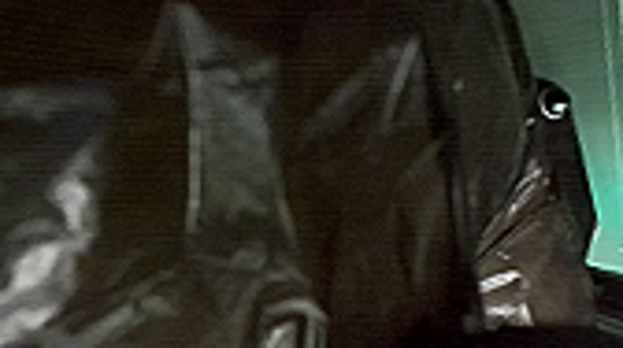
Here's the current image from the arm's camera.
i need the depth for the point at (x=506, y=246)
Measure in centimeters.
Estimated at 14.7 cm.

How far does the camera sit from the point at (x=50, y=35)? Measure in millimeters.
Roughly 88 mm from the viewpoint.

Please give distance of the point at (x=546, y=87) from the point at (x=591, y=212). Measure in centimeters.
Close to 24.5 cm.

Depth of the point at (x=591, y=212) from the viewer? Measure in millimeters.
580 mm from the camera.

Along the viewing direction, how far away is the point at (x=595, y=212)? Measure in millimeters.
Maybe 596 mm.

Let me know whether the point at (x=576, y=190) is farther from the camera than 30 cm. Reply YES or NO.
YES

